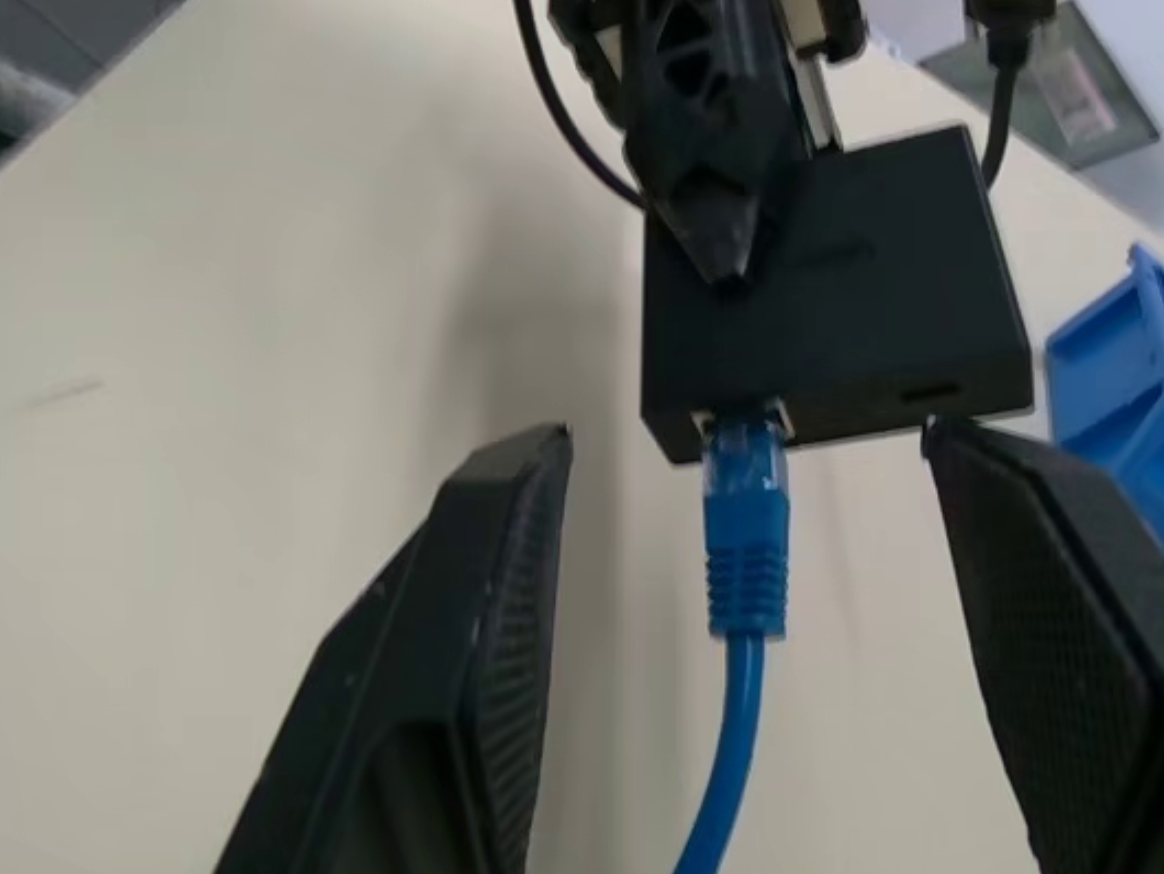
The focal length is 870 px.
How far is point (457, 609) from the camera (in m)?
0.066
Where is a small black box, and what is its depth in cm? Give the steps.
Location: (877, 321)
Edges: (645, 325), (1005, 265)
Size in the image = √((1005 - 645)² + (325 - 265)²) = 365 px
Physical size ≈ 5.5 cm
Distance = focal length · physical size / size in the image = 870 · 5.5 / 365 = 13.1 cm
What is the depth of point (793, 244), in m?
0.132
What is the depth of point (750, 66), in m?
0.134
